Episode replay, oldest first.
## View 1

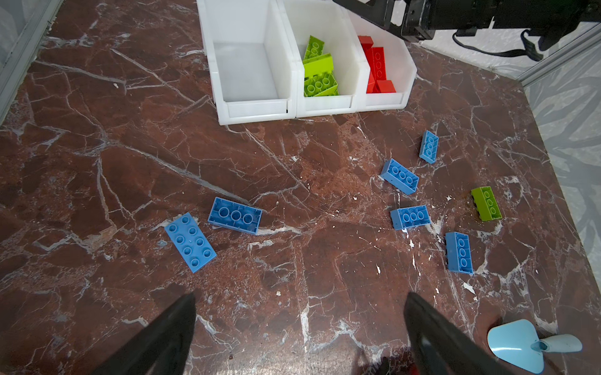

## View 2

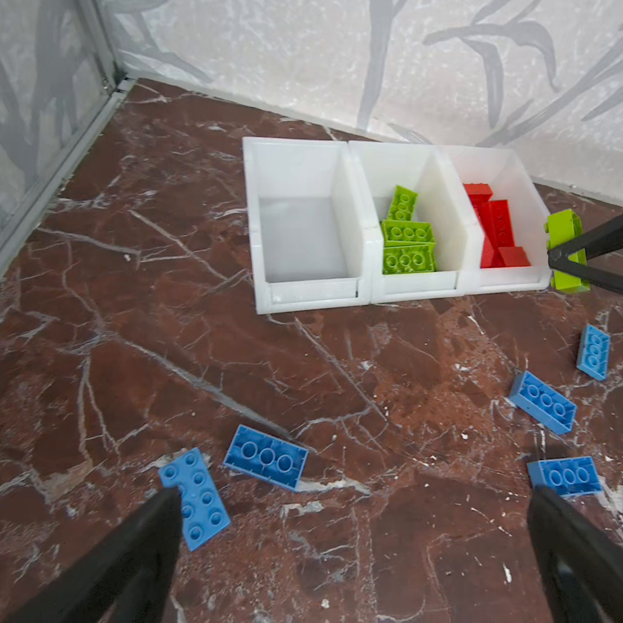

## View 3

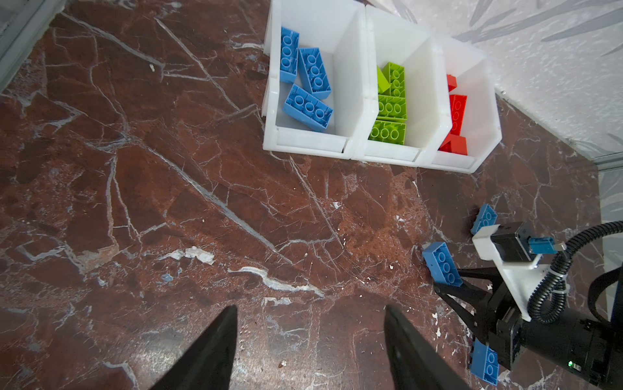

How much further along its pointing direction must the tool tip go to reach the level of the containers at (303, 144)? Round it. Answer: Around 21 centimetres
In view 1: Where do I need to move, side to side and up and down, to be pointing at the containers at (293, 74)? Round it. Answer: 0 centimetres left, 9 centimetres up
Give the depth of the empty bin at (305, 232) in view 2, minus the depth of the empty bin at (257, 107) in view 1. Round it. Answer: 12 centimetres
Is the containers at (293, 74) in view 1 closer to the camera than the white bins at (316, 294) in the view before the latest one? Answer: Yes
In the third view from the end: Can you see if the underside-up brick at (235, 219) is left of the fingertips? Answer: Yes
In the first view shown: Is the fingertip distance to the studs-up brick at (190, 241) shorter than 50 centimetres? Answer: Yes
